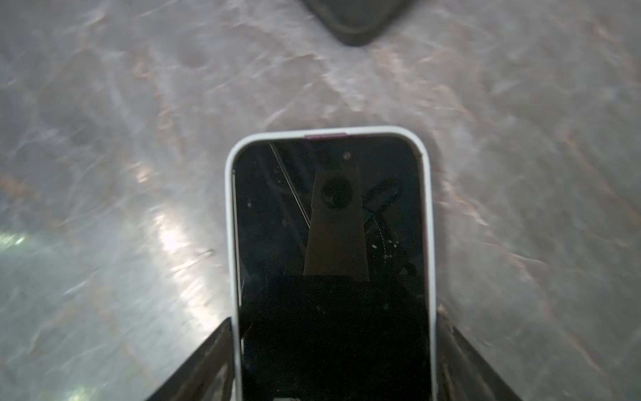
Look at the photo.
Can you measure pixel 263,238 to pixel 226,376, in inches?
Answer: 1.8 inches
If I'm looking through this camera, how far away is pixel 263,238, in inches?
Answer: 3.6 inches
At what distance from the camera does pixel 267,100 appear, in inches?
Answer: 3.9 inches
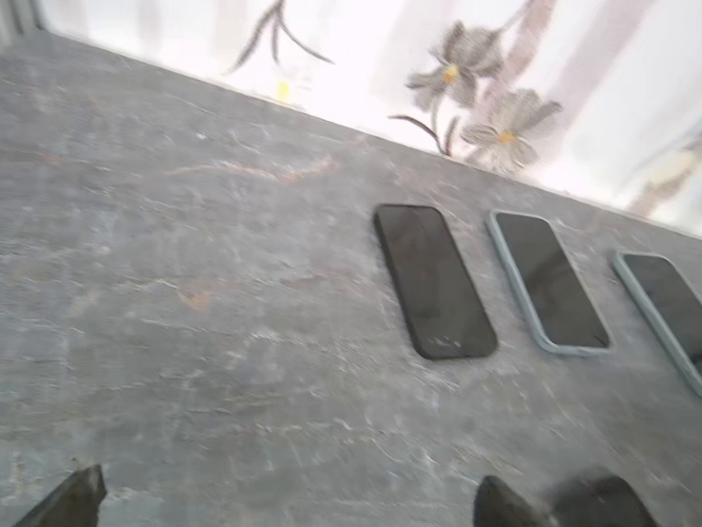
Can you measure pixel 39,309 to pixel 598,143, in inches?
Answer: 24.1 inches
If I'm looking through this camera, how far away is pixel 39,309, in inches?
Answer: 9.0 inches
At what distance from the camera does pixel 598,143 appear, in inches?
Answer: 21.1 inches
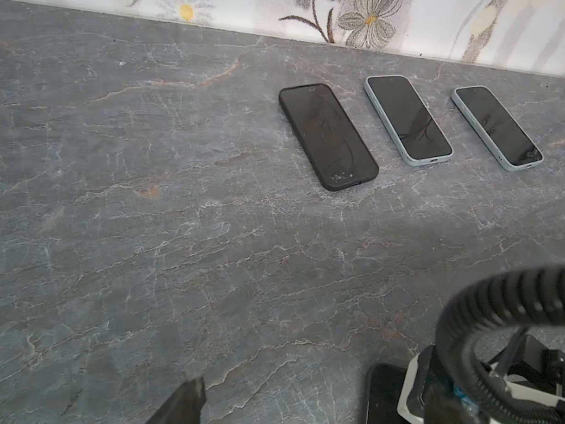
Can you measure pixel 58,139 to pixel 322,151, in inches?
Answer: 10.5 inches
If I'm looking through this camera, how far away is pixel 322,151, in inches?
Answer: 14.0 inches
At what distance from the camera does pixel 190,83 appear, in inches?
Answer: 15.6 inches
